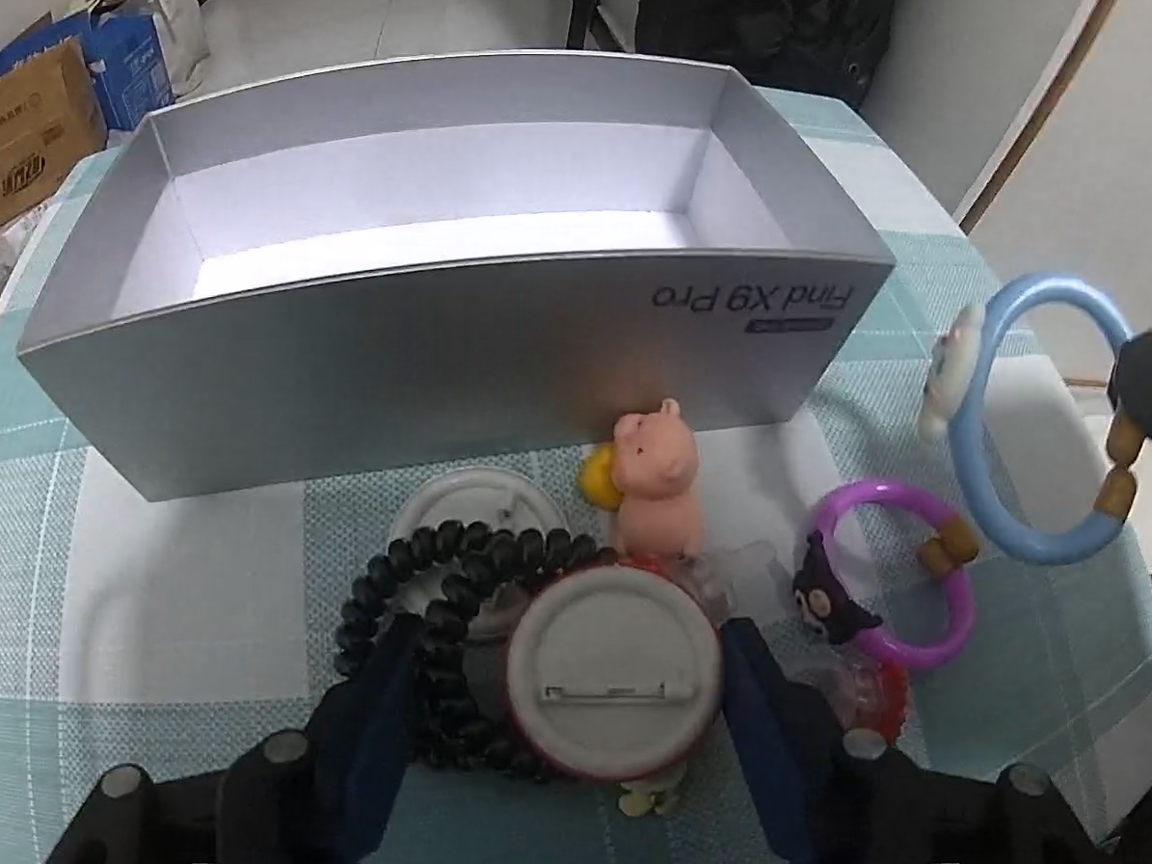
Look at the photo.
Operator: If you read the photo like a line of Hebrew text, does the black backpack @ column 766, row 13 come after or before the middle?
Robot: before
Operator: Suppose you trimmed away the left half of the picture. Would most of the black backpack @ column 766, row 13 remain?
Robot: yes
